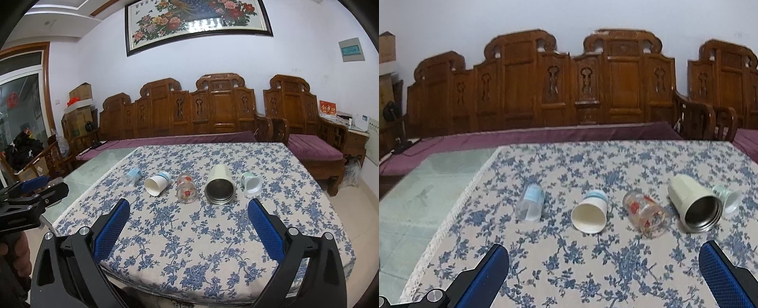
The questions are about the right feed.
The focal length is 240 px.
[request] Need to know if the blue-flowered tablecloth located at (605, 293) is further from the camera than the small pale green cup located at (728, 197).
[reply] no
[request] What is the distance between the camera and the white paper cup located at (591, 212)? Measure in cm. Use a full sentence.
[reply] Relative to the camera, the white paper cup located at (591, 212) sits at a depth of 44.5 centimeters.
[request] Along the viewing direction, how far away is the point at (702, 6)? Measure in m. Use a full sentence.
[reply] The point at (702, 6) lies at roughly 1.259 meters from the camera.
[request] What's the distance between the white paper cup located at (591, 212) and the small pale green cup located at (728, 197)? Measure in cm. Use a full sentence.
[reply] The direct distance between the white paper cup located at (591, 212) and the small pale green cup located at (728, 197) works out to 31.9 centimeters.
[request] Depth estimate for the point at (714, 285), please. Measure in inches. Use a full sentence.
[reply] The point at (714, 285) lies at roughly 3.2 inches from the camera.
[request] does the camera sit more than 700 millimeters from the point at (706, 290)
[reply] no
